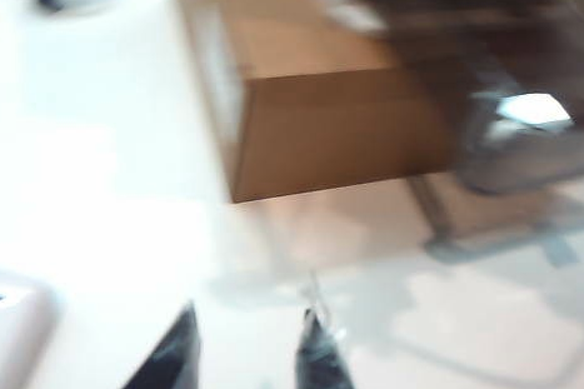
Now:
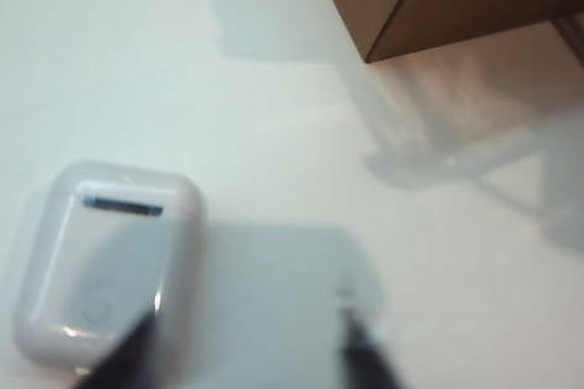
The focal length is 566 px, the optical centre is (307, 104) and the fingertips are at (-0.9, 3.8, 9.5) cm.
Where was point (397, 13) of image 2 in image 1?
[241, 165]
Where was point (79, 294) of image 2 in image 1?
out of view
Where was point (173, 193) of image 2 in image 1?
[30, 291]
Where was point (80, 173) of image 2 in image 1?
out of view
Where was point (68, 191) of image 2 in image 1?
out of view
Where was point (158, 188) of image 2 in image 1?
[17, 286]
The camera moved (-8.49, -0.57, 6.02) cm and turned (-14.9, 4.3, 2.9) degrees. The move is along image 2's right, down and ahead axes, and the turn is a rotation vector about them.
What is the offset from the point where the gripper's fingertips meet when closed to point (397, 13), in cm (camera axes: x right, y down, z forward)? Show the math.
Same point in image 1: (241, 165)
Lens distortion: small
Without the rotation = (241, 165) rotated by (14.9, -4.3, -2.9) degrees = (196, 21)
Parallax in x = 196 - 397 = -201 px
Pixels from centre = 196 - 307 = -111 px
Depth = (focal length * move right - pixels from centre * move ahead) / parallax = (566 * (-8.49) - (-111) * 6.02) / (-201) = (-4805.34 - (-668.22)) / (-201) = -4137.12 / (-201) = 20.6 cm
Right of the camera = (x - centre x) * depth / focal length = (397 - 307) * 20.6 / 566 = 3.3 cm
Down from the camera = (y - centre y) * depth / focal length = (13 - 104) * 20.6 / 566 = -3.3 cm
Offset = (right, down, depth) - fingertips = (3.3, -3.3, 20.6) - (-0.9, 3.8, 9.5) = (4.2, -7.1, 11.1) cm
If I closed now, would that point be between the fingertips? no
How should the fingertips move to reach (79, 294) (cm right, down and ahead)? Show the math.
Same point in image 1: out of view, so can't triangulate
Estimated depth ≈ 14.9 cm
Right of the camera = (x - centre x) * depth / focal length = (79 - 307) * 14.9 / 566 = -6.0 cm
Down from the camera = (y - centre y) * depth / focal length = (294 - 104) * 14.9 / 566 = 5.0 cm
Offset = (right, down, depth) - fingertips = (-6.0, 5.0, 14.9) - (-0.9, 3.8, 9.5) = (-5.1, 1.2, 5.4) cm
If I closed now, would that point be between the fingertips? no
